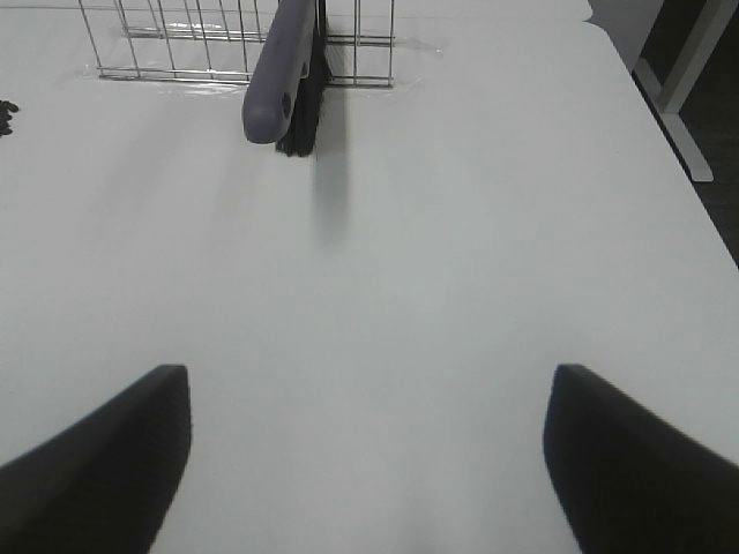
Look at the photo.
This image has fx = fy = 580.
Question: State the lateral offset of the brush handle with respect to the gripper tips.
A: right by 50 millimeters
B: left by 50 millimeters
Answer: B: left by 50 millimeters

Question: Would moving the gripper 100 millimeters in its pointing direction leave it still before the brush handle?
A: No
B: Yes
Answer: B: Yes

Question: As viewed from the wrist camera, by how much is the brush handle above or below the gripper's line?
A: down by 55 millimeters
B: up by 55 millimeters
Answer: B: up by 55 millimeters

